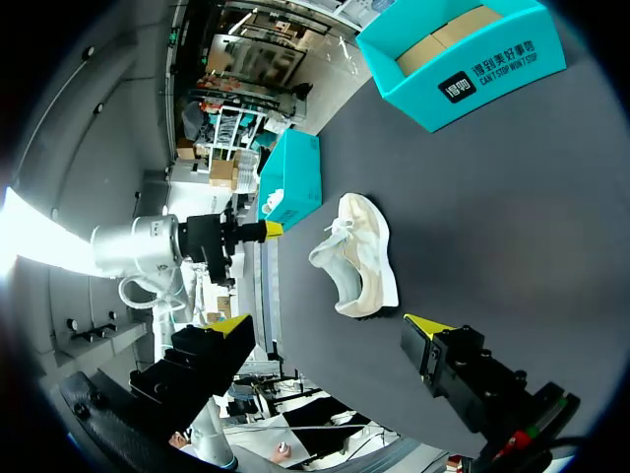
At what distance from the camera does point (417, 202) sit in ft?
1.214

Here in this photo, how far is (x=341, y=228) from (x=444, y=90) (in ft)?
1.073

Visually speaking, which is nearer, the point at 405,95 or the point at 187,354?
the point at 187,354

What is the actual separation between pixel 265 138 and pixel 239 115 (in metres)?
0.804

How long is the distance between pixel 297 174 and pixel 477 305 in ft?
2.035

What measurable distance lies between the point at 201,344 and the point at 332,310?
564 millimetres

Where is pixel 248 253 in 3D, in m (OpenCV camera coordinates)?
(-0.765, 0.107, 1.869)

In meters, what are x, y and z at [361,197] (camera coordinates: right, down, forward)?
(0.074, -0.101, 0.453)

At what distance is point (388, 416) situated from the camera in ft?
1.173

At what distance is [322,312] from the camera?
25.49 inches

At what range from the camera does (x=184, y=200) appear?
4128 mm

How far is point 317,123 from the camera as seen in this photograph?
2.565m

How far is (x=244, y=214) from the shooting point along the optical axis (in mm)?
3807

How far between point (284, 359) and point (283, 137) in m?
1.050

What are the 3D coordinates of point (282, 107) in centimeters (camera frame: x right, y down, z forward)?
(-74.9, -215.4, 274.7)

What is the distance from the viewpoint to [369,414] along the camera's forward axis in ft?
1.344

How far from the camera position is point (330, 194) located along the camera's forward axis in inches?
25.53

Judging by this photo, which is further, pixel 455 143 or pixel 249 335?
pixel 455 143

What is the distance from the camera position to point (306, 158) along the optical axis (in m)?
0.693

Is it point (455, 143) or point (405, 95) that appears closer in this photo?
point (405, 95)

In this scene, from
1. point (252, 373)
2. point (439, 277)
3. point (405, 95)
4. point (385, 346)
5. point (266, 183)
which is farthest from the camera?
point (252, 373)

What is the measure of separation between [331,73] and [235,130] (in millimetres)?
1971

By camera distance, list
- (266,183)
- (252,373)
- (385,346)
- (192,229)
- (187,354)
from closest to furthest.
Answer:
(187,354) < (192,229) < (385,346) < (266,183) < (252,373)
